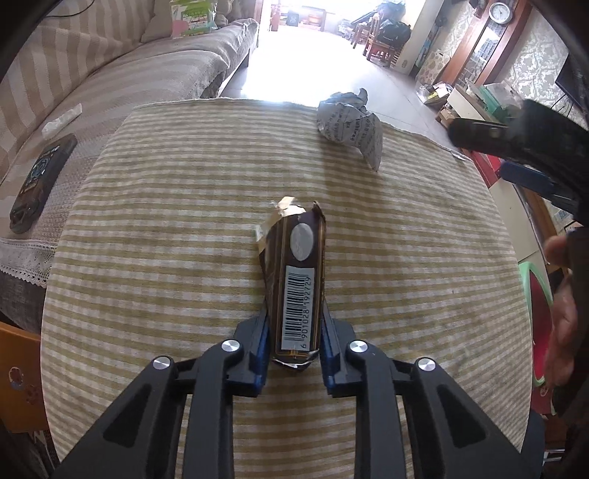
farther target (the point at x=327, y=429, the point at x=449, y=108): the point at x=449, y=108
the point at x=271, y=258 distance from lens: 9.9 cm
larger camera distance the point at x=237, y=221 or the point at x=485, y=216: the point at x=485, y=216
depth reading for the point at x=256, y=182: 17.3 cm
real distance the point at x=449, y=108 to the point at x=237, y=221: 196.9 cm
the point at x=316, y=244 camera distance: 9.7 cm
